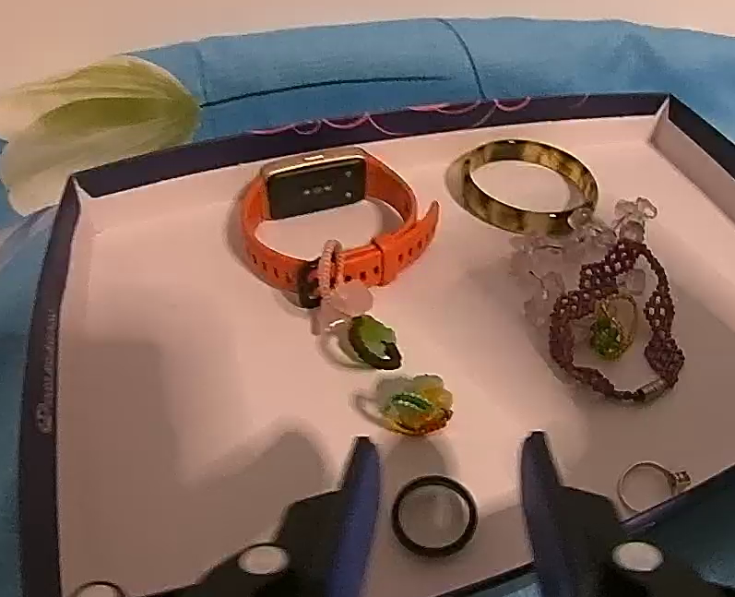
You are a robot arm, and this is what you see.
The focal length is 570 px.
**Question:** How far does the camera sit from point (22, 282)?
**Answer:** 205 mm

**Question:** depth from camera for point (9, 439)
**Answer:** 158 mm

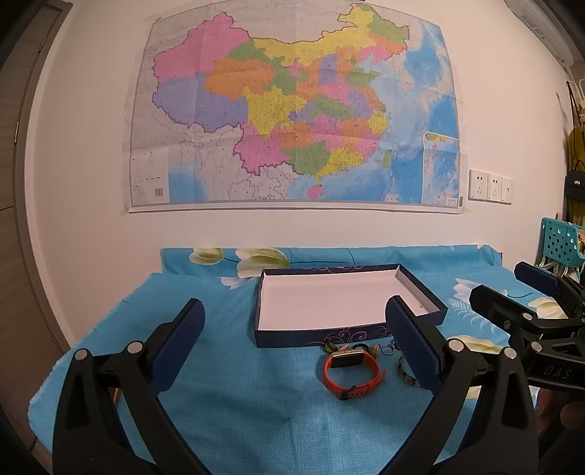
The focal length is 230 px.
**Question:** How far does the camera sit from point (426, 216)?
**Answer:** 513 mm

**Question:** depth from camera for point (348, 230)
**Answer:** 520 mm

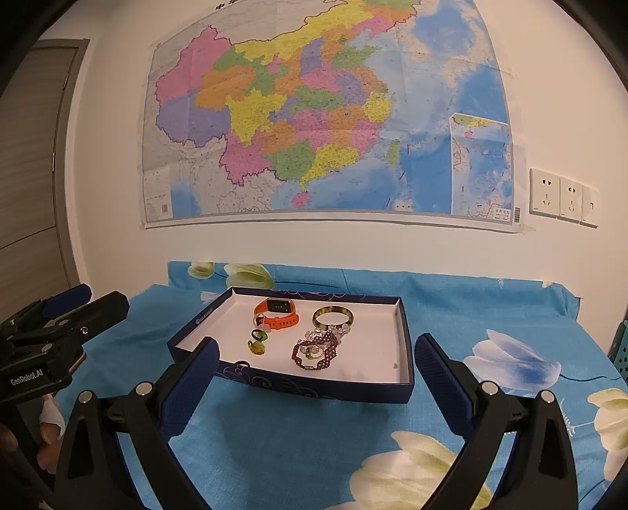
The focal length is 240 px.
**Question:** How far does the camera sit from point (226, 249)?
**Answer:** 520 mm

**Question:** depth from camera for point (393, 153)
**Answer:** 363 mm

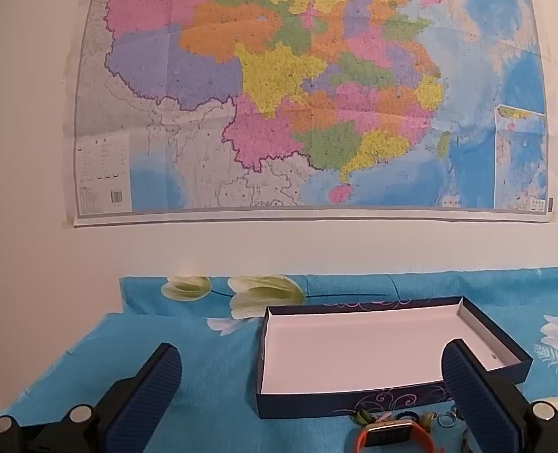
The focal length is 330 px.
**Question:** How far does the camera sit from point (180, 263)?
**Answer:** 540 mm

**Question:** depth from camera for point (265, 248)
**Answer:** 523 mm

